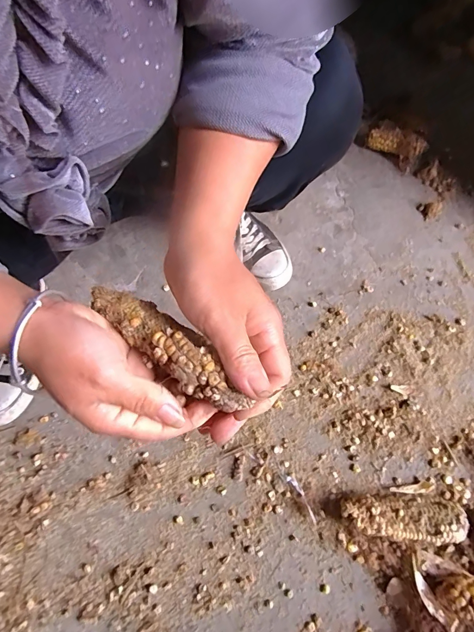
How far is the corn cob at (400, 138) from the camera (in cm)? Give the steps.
Opposite edges: (369, 130), (424, 151)
Real span ≈ 10.9 cm
Span in pixels = √((424 - 369)² + (151 - 130)²) = 59 px
Focal length ≈ 370 px
Distance = focal length · real span / span in pixels = 370 · 10.9 / 59 = 68.4 cm
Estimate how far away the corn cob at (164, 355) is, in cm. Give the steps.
Opposite edges: (108, 287), (233, 412)
Real span ≈ 11.4 cm
Span in pixels = √((233 - 108)² + (412 - 287)²) = 177 px
Distance = focal length · real span / span in pixels = 370 · 11.4 / 177 = 23.8 cm
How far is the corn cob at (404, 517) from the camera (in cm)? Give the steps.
Opposite edges: (340, 512), (469, 523)
Real span ≈ 15.0 cm
Span in pixels = √((469 - 340)² + (523 - 512)²) = 129 px
Distance = focal length · real span / span in pixels = 370 · 15.0 / 129 = 43.0 cm
